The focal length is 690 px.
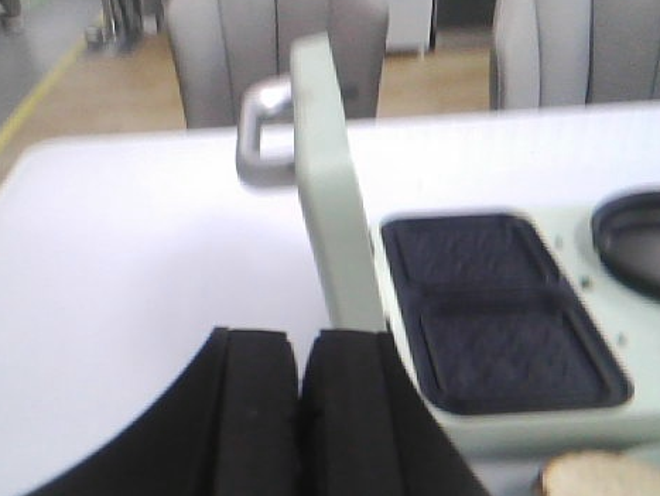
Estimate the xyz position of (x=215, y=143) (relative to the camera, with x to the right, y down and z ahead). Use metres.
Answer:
(-0.157, -0.144, 0.940)

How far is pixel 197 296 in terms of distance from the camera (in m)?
0.663

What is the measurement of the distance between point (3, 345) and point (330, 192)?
406 mm

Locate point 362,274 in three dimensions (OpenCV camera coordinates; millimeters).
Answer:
(17, 14, 372)

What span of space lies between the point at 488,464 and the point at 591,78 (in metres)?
1.169

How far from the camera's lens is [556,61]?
55.64 inches

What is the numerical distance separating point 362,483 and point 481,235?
1.876ft

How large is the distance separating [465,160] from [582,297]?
1.180ft

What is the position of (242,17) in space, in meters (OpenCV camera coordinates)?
(-0.204, -0.537, 1.594)

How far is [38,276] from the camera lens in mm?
697

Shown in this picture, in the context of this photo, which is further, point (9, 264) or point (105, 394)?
point (9, 264)

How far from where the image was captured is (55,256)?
2.375ft

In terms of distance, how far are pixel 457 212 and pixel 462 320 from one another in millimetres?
158

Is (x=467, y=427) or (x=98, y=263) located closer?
(x=467, y=427)

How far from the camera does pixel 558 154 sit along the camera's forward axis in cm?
87.9

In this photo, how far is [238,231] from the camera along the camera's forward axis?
75.6cm

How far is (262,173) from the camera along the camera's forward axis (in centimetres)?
40.3

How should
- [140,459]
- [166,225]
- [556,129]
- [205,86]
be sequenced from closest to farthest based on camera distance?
[140,459]
[166,225]
[556,129]
[205,86]

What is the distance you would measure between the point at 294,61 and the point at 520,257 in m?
0.255

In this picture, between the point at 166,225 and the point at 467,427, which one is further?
the point at 166,225

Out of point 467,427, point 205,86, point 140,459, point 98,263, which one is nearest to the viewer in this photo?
point 140,459

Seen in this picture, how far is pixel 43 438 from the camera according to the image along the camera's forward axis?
1.723 ft

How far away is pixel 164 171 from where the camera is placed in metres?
0.876
